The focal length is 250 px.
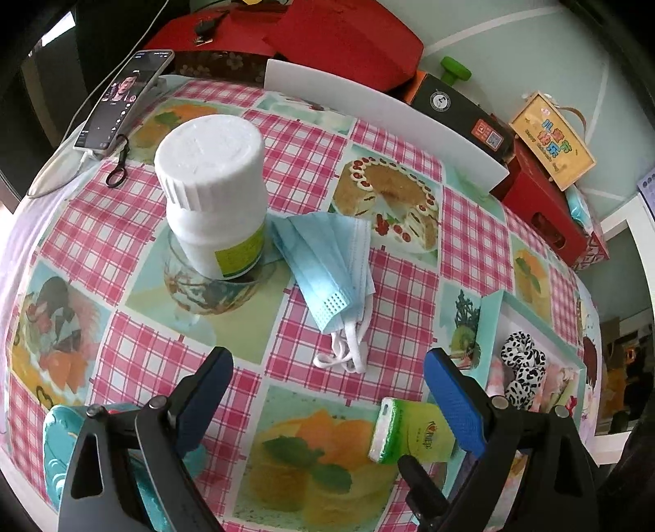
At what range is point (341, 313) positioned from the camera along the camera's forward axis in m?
0.147

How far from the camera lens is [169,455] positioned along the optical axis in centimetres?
4.5

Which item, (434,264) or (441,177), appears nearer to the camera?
(434,264)

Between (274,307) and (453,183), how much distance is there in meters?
0.262

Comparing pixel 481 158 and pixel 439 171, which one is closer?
pixel 439 171

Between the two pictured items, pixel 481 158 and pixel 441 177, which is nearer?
pixel 441 177

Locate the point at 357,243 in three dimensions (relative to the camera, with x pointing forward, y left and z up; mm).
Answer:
(177, -22, 27)

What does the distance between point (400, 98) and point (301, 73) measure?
14.5 cm

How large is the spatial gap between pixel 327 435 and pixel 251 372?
0.067m

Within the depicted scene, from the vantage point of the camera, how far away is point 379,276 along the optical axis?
0.203 metres

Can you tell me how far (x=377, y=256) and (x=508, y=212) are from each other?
26.3 cm

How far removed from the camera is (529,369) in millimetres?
153

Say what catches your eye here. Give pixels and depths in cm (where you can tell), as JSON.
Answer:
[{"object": "white pill bottle", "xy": [213, 196], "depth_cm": 8.7}, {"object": "phone", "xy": [122, 98]}, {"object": "folded blue face mask", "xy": [327, 262], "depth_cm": 15.7}, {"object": "black box", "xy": [462, 110], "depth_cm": 25.2}, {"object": "white board", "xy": [380, 119], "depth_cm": 29.5}]

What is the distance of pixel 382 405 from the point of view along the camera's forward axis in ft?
0.525

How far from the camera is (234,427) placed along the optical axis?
5.36 inches

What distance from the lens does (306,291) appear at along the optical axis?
0.157 meters

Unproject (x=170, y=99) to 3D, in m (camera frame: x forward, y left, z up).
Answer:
(0.211, 0.199, 0.233)

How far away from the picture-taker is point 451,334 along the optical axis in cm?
20.1
